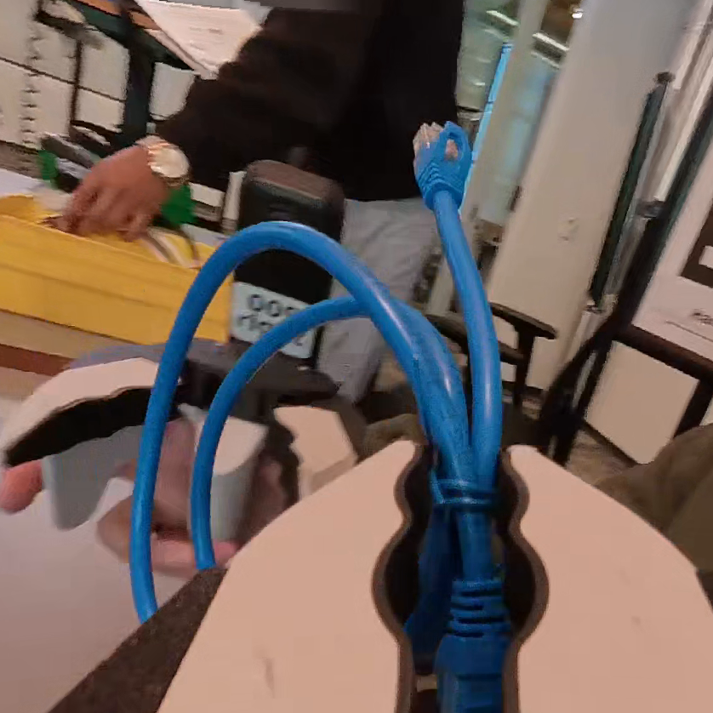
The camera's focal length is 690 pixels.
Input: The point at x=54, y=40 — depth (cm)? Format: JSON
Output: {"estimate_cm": 501.2}
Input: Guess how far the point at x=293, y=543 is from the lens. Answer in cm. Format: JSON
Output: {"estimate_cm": 9.8}
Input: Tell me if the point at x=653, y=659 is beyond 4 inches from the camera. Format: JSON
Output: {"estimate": false}
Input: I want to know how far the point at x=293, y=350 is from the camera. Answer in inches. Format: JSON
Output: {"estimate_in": 13.8}
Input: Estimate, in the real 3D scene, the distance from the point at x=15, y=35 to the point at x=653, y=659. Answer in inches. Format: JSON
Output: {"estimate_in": 258.3}
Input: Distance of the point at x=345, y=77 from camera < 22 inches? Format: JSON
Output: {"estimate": false}
